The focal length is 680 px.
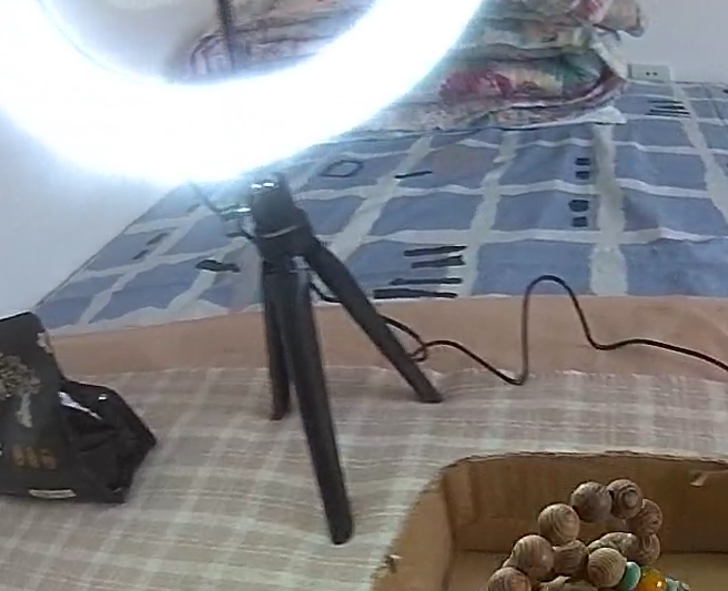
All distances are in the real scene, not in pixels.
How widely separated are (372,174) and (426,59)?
70.4 centimetres

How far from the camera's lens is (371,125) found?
1.168 meters

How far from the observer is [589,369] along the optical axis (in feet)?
1.523

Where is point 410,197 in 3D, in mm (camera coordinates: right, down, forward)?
(56, -128, 885)

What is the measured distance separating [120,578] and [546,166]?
0.749 meters

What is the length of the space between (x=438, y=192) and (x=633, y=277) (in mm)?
343

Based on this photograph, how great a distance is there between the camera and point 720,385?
0.421 meters

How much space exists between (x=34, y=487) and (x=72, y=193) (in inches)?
24.99

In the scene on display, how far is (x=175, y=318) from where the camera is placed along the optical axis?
0.702 metres

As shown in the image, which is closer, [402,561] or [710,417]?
[402,561]

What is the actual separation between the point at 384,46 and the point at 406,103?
879 mm

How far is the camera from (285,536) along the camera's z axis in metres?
0.389

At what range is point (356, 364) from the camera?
53.0cm

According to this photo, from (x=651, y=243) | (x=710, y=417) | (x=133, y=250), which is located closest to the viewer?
(x=710, y=417)

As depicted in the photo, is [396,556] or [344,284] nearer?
[396,556]

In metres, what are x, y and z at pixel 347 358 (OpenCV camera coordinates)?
(-0.012, 0.049, 0.539)

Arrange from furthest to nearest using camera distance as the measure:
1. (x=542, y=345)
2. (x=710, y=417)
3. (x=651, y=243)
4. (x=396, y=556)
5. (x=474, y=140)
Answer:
(x=474, y=140)
(x=651, y=243)
(x=542, y=345)
(x=710, y=417)
(x=396, y=556)

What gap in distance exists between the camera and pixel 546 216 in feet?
2.506

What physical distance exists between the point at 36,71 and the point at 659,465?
36.4 cm

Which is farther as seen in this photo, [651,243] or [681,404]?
[651,243]

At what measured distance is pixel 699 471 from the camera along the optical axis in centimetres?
28.2

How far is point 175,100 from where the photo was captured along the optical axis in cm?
32.2

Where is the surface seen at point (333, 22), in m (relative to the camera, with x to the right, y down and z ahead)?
(-0.067, -0.461, 1.085)
